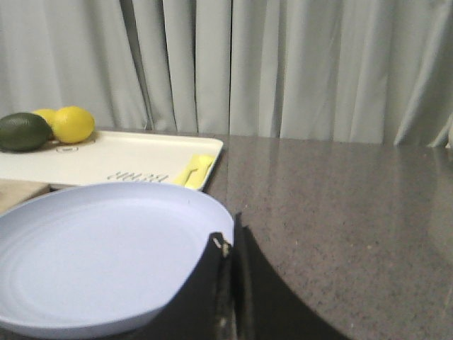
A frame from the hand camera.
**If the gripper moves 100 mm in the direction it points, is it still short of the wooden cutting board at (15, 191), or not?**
Yes

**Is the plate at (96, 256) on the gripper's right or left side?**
Left

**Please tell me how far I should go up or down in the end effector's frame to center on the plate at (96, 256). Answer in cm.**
Down: 12.7 cm

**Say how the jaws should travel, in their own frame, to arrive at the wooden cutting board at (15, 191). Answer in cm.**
Left: 25.8 cm / down: 11.2 cm / forward: 28.6 cm

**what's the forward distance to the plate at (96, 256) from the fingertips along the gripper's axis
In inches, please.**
7.0 in

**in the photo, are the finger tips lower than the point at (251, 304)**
No

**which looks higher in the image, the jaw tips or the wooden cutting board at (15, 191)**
The wooden cutting board at (15, 191)

